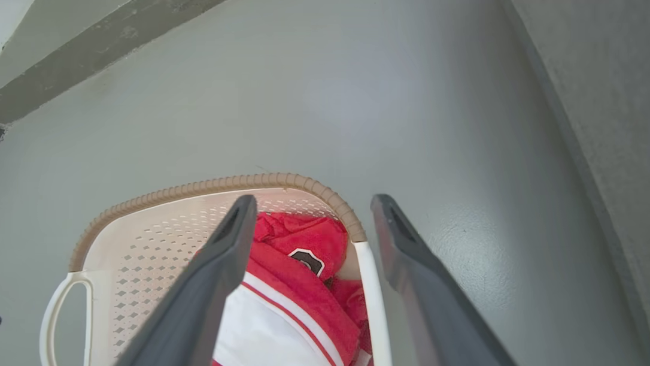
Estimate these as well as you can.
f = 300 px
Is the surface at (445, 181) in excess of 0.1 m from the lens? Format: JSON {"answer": true}
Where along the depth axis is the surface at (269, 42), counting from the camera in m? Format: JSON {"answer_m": 0.453}
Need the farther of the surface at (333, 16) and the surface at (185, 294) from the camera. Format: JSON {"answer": "surface at (333, 16)"}
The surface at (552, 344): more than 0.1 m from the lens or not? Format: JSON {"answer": true}
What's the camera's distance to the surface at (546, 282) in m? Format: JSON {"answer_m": 0.275}
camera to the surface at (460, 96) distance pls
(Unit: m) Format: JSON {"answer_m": 0.341}
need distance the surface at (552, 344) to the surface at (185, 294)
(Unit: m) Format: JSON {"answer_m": 0.327}
